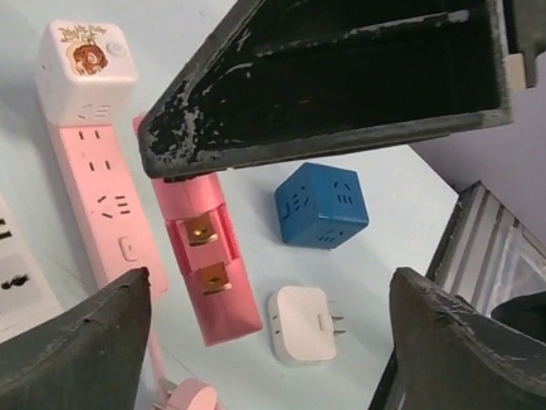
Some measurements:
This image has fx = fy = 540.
Q1. Could you estimate how far the plug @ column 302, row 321 is from the gripper's fingertips in each direction? Please give signed x, y, z in mm, where the axes are x right, y up, z backward.
A1. (25, -74, -312)

Q2. Estimate the position of the pink power strip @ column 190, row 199 with respect to the gripper's fingertips: three numbers x, y, z in mm, camera axes x right, y up, z backward.
A2. (-19, 22, 18)

